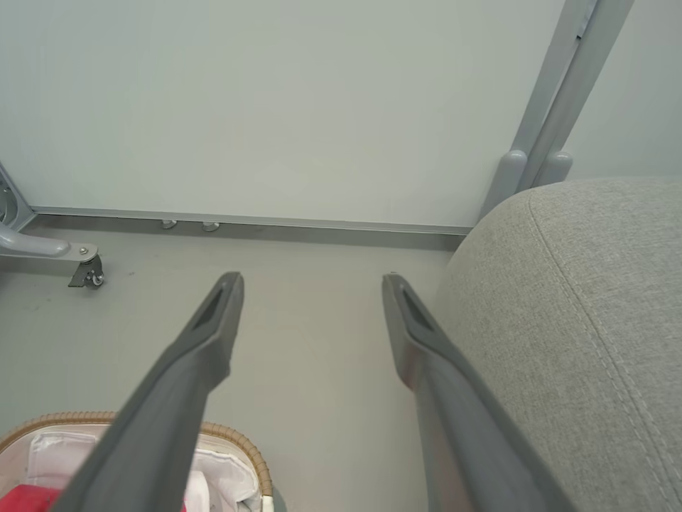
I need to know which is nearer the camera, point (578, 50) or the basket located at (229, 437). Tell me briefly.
Going with the basket located at (229, 437).
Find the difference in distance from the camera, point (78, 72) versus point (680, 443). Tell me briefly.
Just about 28.8 cm.
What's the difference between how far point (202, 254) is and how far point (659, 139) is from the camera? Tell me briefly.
Around 14.4 cm, I think.
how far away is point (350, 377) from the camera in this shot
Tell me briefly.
Close to 50.3 cm.
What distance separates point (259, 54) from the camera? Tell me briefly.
Looks like 44.6 cm.
